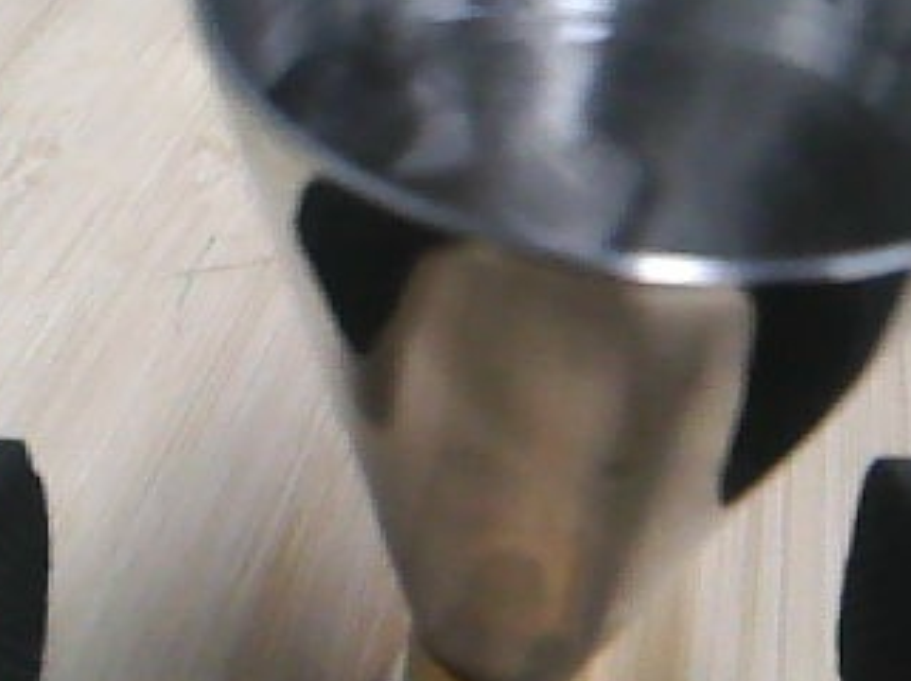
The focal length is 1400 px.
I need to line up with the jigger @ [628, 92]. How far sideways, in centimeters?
right: 1.6 centimeters
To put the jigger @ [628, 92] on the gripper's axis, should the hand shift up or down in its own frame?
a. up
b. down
a. up
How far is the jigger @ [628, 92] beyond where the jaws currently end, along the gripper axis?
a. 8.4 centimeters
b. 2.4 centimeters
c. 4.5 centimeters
b. 2.4 centimeters
